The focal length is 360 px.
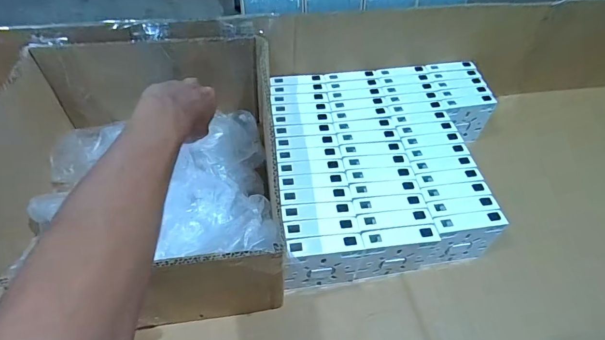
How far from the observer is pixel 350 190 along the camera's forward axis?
0.425m

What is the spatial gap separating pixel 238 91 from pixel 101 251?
38.5 centimetres

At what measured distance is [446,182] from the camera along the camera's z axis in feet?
1.448

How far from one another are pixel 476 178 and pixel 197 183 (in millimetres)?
351

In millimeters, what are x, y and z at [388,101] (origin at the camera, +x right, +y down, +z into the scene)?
(128, -102, 531)

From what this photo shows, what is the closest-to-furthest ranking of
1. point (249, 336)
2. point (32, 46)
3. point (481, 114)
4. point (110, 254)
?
point (110, 254) → point (249, 336) → point (32, 46) → point (481, 114)

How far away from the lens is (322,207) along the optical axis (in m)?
0.407

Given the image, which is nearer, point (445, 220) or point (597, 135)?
point (445, 220)

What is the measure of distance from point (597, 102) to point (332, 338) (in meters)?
0.837

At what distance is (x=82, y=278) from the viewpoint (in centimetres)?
18.6

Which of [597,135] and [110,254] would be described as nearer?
[110,254]

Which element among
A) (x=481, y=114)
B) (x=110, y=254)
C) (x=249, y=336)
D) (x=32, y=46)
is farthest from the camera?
(x=481, y=114)

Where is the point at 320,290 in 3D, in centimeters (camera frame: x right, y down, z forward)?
(2.2, 14.5, 43.1)

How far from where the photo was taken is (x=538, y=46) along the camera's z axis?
678 mm

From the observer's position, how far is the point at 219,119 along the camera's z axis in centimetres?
54.6

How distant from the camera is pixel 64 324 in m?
0.165

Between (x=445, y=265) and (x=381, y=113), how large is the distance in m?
0.223

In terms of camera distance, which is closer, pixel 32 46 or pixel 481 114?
pixel 32 46

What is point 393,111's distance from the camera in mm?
519

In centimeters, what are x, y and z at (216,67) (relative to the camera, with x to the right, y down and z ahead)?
(-12.9, -15.3, 53.7)

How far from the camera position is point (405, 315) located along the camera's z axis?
416 millimetres

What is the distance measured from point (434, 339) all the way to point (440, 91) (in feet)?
1.148

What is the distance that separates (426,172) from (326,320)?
216 mm
